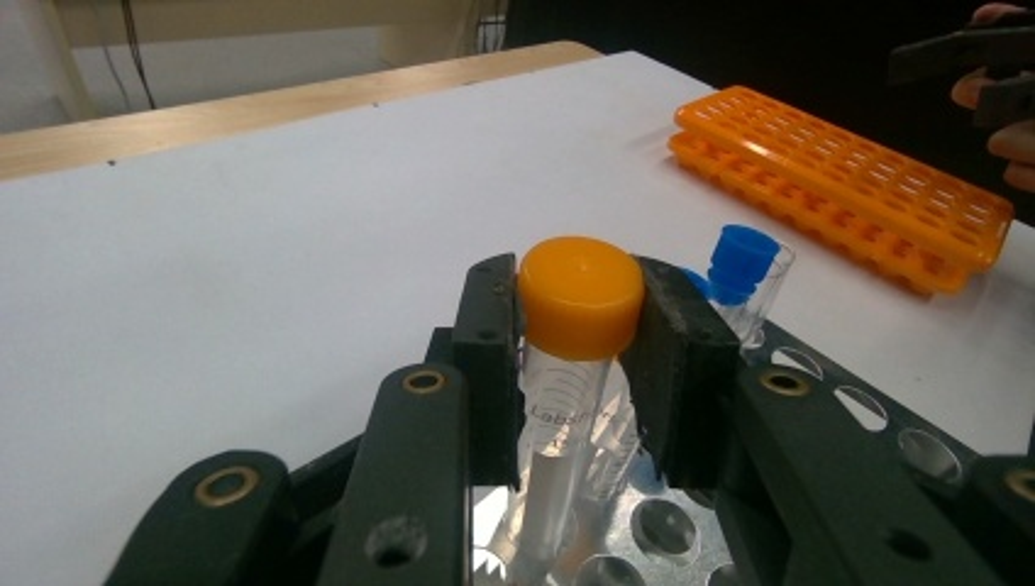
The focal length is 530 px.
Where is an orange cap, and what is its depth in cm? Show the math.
Pixel: (579, 277)
Endpoints: (521, 299), (640, 299)
Size in pixels = 640 − 521 = 119 px
Real size ≈ 2.1 cm
Distance = focal length × real size ÷ size in pixels = 530 × 2.1 ÷ 119 = 9.4 cm
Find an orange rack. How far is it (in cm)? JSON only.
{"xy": [911, 220], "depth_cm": 35.8}
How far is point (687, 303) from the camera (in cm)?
8.8
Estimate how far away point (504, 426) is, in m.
0.080
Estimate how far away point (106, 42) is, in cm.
123.1
